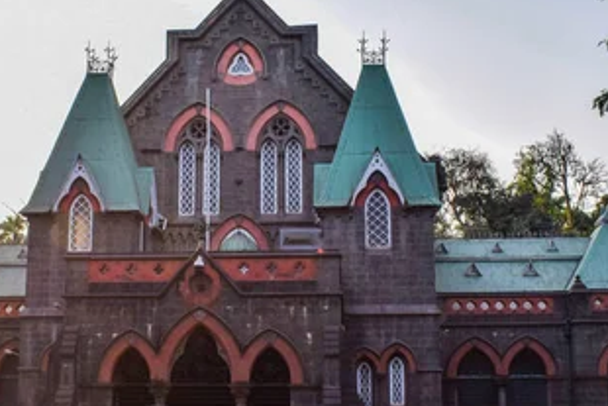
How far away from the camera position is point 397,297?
23846mm

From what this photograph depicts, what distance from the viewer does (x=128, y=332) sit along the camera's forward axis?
2017 centimetres

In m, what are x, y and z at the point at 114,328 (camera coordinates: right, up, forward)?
(-4.38, -2.90, 20.23)

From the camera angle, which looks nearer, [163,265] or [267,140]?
[163,265]

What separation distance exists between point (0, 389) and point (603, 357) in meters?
18.1

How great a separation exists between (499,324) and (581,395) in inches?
118

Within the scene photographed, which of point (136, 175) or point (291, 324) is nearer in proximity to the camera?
point (291, 324)

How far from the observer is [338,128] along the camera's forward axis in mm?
27043

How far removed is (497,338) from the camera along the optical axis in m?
26.3

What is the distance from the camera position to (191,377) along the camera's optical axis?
71.0 ft

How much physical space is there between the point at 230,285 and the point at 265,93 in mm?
8807

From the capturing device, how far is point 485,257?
2984cm

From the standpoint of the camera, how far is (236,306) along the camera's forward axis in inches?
799

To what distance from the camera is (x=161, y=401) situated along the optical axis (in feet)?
65.3

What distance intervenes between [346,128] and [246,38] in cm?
465

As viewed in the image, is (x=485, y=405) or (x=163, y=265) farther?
(x=485, y=405)

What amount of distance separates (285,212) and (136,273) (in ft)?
23.2

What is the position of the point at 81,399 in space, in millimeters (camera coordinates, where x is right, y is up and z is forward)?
(-5074, -4466, 19813)

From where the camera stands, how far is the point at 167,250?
86.2 ft

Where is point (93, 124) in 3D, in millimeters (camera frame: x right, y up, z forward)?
(-6289, 2337, 26298)

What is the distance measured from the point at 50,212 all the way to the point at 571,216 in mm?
36452
